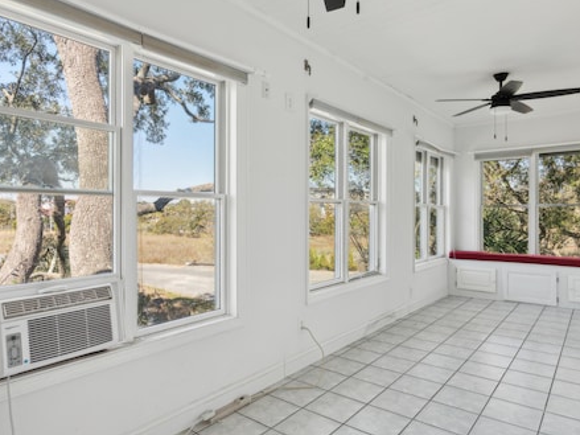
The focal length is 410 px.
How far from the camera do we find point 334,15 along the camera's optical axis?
3004 mm

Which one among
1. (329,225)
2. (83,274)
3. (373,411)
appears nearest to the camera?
(83,274)

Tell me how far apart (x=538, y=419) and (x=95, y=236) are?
286 cm

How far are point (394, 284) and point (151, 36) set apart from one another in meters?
3.68

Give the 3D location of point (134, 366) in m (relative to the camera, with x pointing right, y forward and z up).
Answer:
(-0.83, 2.21, -0.79)

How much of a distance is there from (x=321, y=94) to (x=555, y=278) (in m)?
4.32

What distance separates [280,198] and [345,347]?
1687 mm

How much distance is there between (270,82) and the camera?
3.06 m

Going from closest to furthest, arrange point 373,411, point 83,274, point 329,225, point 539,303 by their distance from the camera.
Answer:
1. point 83,274
2. point 373,411
3. point 329,225
4. point 539,303

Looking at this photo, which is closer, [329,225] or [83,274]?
[83,274]

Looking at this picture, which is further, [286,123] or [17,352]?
[286,123]

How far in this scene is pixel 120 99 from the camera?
2194mm

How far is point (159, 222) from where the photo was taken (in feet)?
8.04

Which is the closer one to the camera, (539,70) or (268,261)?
(268,261)

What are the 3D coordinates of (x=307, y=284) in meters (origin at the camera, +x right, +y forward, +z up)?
(0.14, 3.45, -0.56)

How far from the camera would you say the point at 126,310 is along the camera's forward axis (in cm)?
220

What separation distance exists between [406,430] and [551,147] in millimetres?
5194

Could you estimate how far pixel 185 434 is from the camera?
2434mm

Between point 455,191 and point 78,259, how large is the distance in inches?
237

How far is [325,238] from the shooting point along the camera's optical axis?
12.7ft

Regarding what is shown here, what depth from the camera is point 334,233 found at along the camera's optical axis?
13.1 feet

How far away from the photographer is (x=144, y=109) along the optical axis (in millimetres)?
2370

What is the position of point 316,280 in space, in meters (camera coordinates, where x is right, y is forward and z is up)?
(0.24, 3.77, -0.57)
